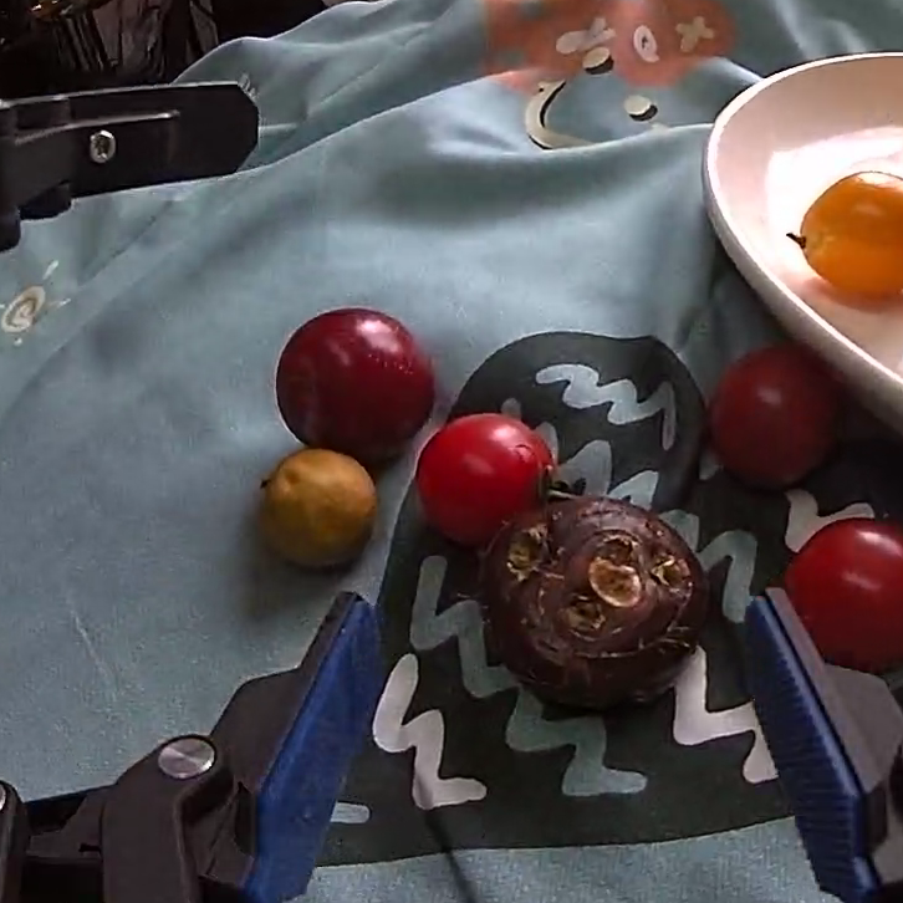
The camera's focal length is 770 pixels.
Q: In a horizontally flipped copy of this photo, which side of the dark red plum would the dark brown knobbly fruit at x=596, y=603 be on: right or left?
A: Left.
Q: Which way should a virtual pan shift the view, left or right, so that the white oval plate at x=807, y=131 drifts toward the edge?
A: Left.
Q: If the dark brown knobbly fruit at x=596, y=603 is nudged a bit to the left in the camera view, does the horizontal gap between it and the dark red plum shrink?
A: Yes.
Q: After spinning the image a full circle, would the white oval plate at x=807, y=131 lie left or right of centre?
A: Right.
